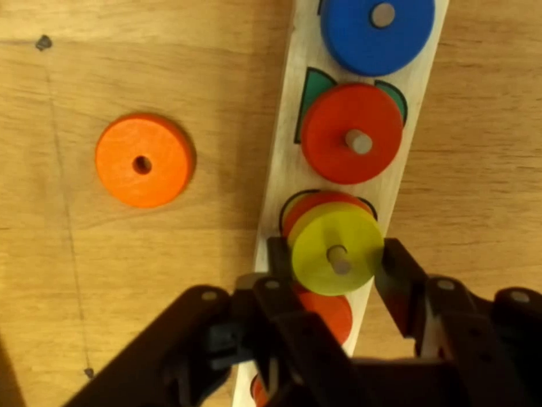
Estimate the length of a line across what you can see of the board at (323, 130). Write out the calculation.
True size ≈ 5.2 cm
Endpoints: (275, 123), (410, 145)
Apparent size = √((410 − 275)² + (145 − 123)²) = 137 px
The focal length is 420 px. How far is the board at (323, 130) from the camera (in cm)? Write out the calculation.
Distance from the camera = focal length × true size ÷ apparent size = 420 × 5.2 ÷ 137 = 15.9 cm
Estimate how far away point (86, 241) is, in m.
0.189
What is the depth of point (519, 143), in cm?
18.4
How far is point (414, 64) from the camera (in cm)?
14.8
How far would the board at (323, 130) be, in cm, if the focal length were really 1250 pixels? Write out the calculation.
Distance from the camera = focal length × true size ÷ apparent size = 1250 × 5.2 ÷ 137 = 47.4 cm
